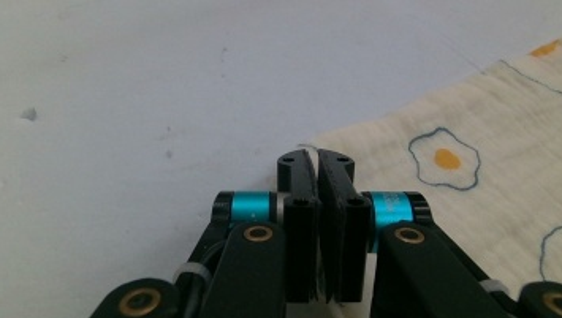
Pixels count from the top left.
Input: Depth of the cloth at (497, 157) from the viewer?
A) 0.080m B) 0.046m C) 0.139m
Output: C) 0.139m
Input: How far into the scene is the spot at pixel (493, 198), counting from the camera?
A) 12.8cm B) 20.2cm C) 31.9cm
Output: A) 12.8cm
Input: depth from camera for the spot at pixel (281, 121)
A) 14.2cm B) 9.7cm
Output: A) 14.2cm
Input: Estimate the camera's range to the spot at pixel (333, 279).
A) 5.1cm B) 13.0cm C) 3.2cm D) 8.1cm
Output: D) 8.1cm
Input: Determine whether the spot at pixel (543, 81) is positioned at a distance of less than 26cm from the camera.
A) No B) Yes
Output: B) Yes
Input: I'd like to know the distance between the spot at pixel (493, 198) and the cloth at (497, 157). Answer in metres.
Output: 0.021m
